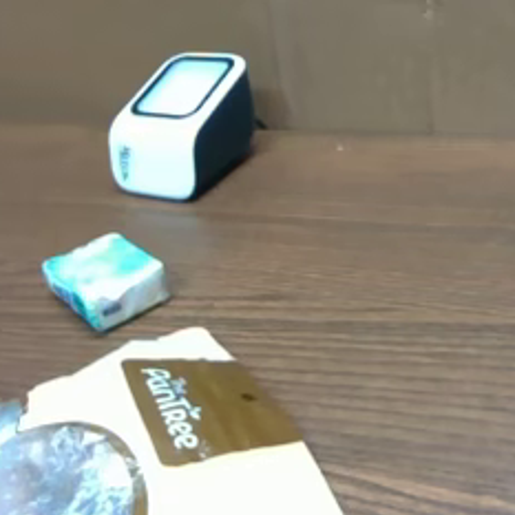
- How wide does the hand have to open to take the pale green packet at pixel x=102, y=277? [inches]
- 2.3 in, roughly.
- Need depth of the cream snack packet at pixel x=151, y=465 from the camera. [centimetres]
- 28.9 cm.
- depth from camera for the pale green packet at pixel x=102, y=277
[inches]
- That's 17.3 in.
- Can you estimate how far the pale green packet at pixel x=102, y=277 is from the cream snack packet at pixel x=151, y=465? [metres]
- I'd say 0.173 m.
